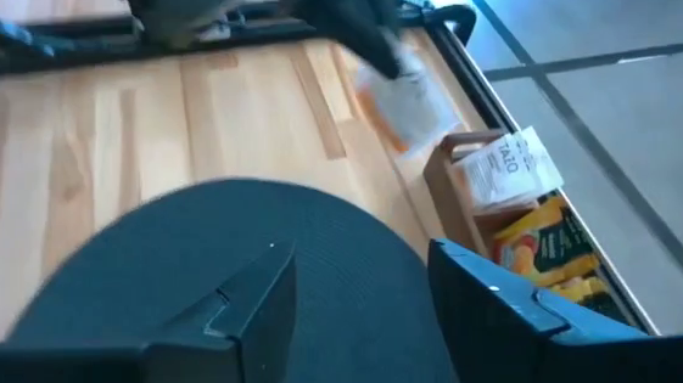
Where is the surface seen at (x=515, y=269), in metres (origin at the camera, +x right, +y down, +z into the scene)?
(0.154, 0.069, 0.353)

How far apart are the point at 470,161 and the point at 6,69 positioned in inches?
21.02

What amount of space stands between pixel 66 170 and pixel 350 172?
11.60 inches

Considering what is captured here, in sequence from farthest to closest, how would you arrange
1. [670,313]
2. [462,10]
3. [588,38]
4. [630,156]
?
[588,38] → [630,156] → [670,313] → [462,10]

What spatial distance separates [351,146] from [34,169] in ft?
1.088

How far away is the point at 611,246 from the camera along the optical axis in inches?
55.53

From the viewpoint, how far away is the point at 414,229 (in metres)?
0.408

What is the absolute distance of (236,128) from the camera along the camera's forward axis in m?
0.453

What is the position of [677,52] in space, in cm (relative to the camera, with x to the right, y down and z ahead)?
(174.6, -72.0, 207.1)

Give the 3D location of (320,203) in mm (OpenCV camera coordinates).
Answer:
(-21, 12, 407)

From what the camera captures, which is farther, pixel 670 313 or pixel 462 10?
pixel 670 313

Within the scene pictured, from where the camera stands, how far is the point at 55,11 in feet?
1.702

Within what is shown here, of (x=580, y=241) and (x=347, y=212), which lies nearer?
(x=580, y=241)

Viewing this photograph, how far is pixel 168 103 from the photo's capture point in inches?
18.18

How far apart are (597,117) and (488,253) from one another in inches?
68.24

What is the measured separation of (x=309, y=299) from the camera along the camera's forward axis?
0.355m

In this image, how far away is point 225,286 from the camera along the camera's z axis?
0.075 m

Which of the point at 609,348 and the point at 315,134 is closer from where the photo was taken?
the point at 609,348

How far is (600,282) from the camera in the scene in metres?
0.303

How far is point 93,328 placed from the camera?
0.322 metres

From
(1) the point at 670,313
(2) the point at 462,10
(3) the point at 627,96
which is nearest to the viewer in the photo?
(2) the point at 462,10

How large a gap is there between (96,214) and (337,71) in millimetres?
327

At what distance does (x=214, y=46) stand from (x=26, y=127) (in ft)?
0.764
